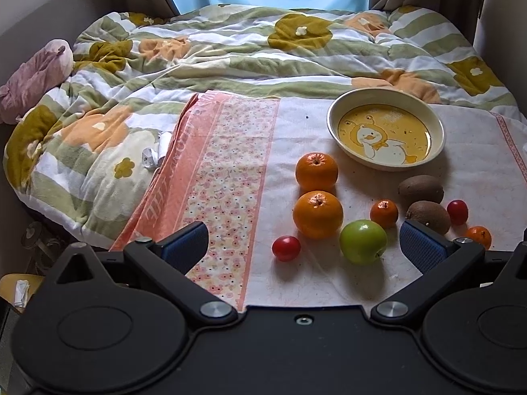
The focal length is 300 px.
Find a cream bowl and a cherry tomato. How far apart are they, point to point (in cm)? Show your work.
Cream bowl: pixel (349, 100), depth ≈ 53.4 cm
Cherry tomato: pixel (285, 247), depth ≈ 33.9 cm
Difference in the image plane ≈ 23.2 cm
Depth difference = 53.4 - 33.9 = 19.5 cm
Straight-line distance = √(difference in the image plane² + depth difference²) = √(23.2² + 19.5²) = 30.3 cm
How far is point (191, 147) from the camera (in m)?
0.49
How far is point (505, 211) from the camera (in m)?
0.38
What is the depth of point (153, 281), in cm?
7.0
